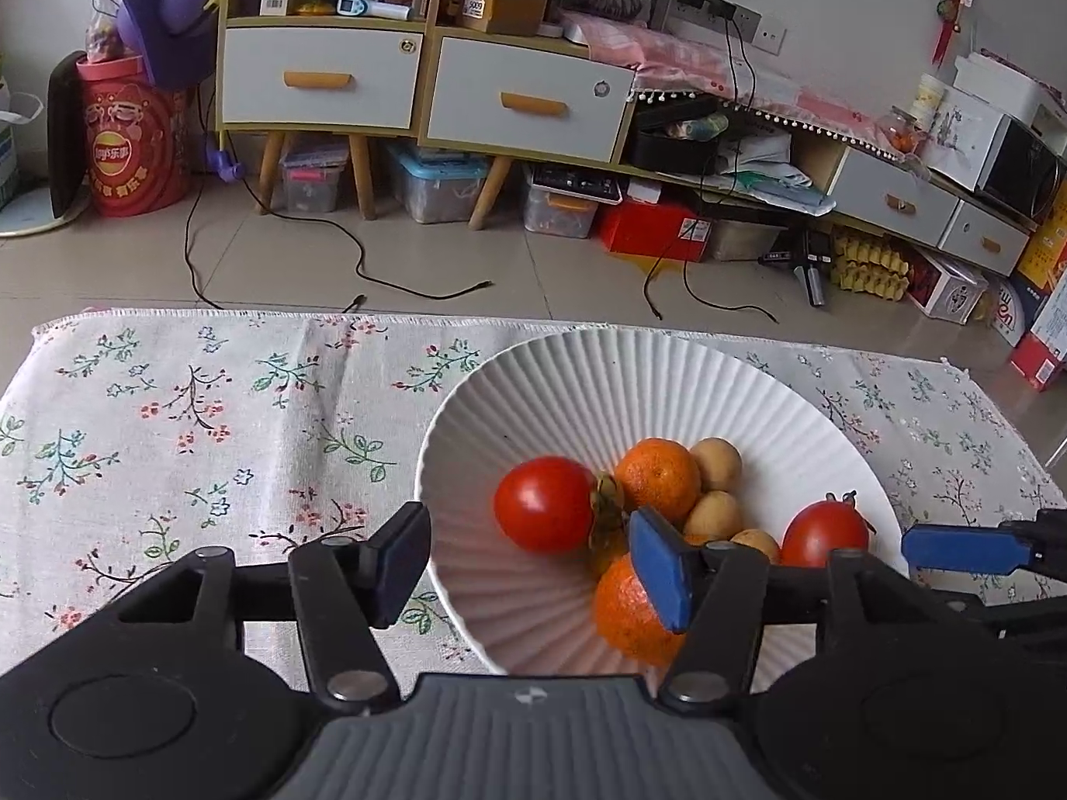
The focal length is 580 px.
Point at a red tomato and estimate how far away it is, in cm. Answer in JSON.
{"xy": [540, 496], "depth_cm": 19.4}
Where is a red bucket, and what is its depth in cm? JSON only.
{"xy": [135, 124], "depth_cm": 85.8}
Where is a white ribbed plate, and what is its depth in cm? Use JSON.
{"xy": [583, 394], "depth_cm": 27.1}
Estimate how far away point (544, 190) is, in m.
1.130
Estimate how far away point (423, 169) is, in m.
1.072
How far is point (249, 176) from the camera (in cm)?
102.7
